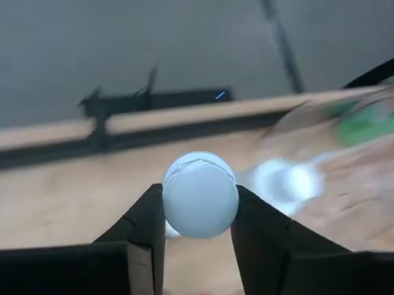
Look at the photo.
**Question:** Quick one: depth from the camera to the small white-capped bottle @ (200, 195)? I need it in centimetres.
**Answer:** Maybe 8.9 centimeters.

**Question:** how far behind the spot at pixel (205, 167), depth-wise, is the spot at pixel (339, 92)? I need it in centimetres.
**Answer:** My estimate is 37.0 centimeters.

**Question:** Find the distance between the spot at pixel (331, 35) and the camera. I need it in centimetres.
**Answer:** Depth: 187.2 centimeters.

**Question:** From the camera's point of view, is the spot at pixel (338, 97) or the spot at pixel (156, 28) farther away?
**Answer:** The spot at pixel (156, 28) lies farther out.

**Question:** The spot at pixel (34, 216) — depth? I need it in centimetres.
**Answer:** Roughly 27.3 centimeters from the viewpoint.

